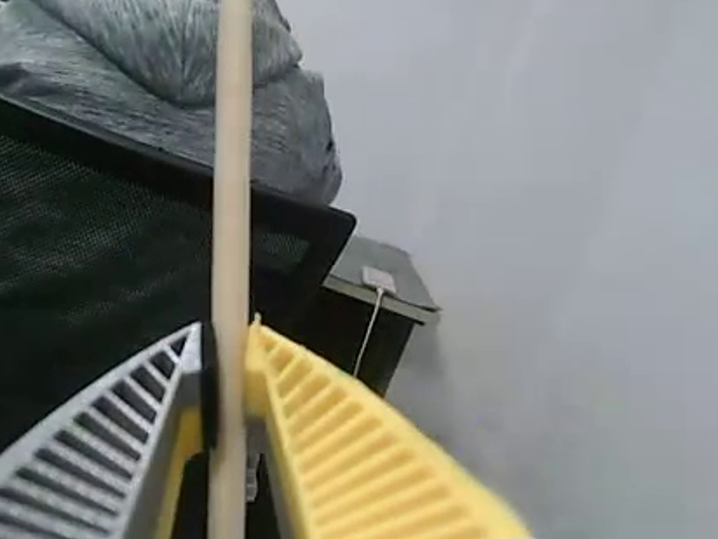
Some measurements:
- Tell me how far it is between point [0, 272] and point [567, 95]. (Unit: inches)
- Estimated: 53.8 in.
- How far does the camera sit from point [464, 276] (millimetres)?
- It's about 1929 mm away.
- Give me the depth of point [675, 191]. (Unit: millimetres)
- It's roughly 1369 mm from the lens.
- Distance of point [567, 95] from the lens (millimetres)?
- Roughly 1751 mm.
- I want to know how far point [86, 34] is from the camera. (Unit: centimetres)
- 69.4 cm or so.
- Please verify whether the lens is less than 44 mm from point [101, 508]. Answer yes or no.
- no
